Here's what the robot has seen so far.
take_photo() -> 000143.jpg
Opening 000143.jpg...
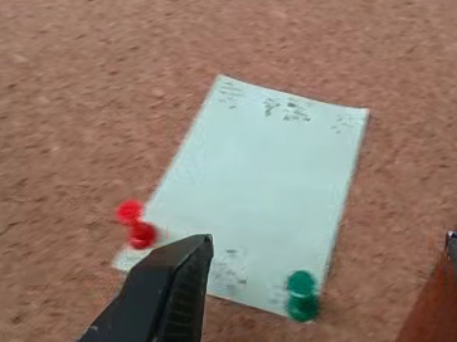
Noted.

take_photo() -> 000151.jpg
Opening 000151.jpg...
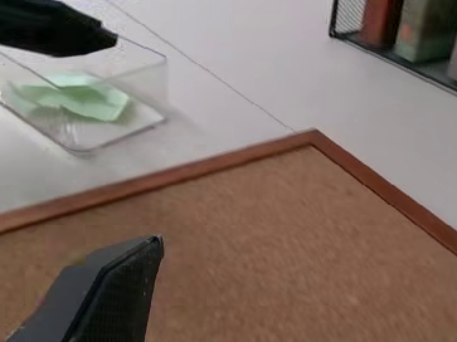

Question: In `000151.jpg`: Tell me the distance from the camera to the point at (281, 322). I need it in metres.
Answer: The range from the camera to the point at (281, 322) is 0.245 metres.

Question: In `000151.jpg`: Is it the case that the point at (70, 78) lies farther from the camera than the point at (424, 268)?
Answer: yes

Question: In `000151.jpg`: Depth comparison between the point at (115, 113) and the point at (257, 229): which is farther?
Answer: Comparing how far the point at (115, 113) and the point at (257, 229) are from the camera, the farther is the point at (115, 113).

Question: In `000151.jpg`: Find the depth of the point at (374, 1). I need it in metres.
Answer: The camera is separated from the point at (374, 1) by 0.588 metres.

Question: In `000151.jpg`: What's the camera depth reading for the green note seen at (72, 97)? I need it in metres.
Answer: Relative to the camera, the green note seen at (72, 97) sits at a depth of 0.424 metres.

